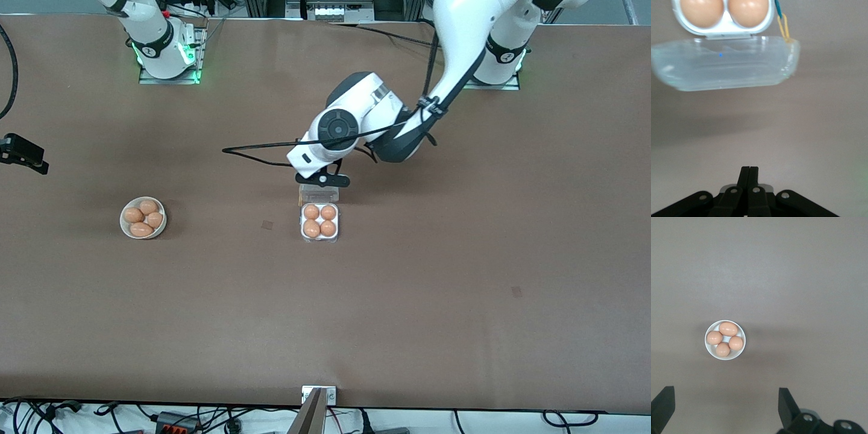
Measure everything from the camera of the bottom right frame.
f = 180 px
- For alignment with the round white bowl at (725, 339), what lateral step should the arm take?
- Left: 3.0 cm.
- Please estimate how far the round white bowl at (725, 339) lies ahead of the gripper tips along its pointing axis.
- 39.2 cm.
